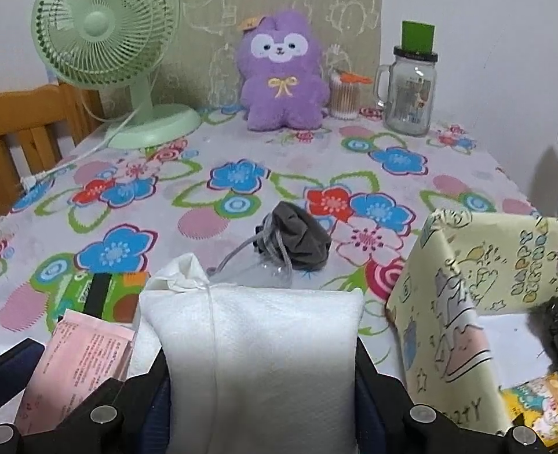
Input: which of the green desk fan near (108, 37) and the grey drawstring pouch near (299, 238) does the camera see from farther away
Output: the green desk fan
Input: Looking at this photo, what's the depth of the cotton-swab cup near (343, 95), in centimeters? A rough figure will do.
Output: 58 cm
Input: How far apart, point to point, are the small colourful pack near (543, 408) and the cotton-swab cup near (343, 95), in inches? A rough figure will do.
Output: 21 in
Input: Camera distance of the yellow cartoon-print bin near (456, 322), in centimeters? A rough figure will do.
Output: 14 cm
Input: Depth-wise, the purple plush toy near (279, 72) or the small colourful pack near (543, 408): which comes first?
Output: the small colourful pack
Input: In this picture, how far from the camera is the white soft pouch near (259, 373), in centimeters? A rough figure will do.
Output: 10 cm
